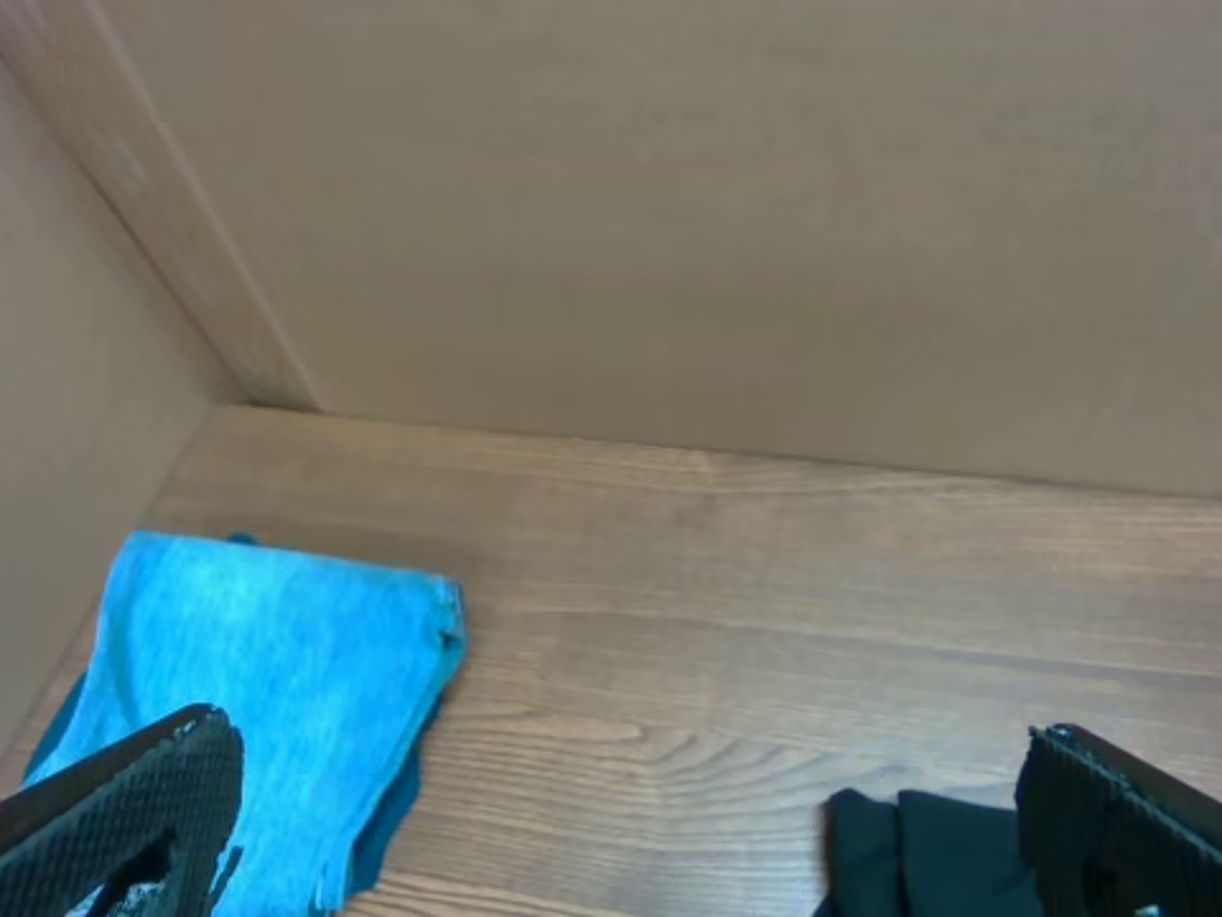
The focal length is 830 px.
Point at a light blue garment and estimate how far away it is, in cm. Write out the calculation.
Location: (309, 640)
Opposite edges: (96, 651), (398, 772)
Size in pixels = sqrt((398 - 96)^2 + (772 - 651)^2) = 325 px
Actual size: about 21.8 cm
Distance from the camera = focal length * actual size / size in pixels = 830 * 21.8 / 325 = 55.7 cm
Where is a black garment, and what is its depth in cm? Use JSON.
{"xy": [925, 862], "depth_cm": 51.8}
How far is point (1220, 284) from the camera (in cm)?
51.6
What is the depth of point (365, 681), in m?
0.543
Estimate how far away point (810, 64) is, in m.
0.445
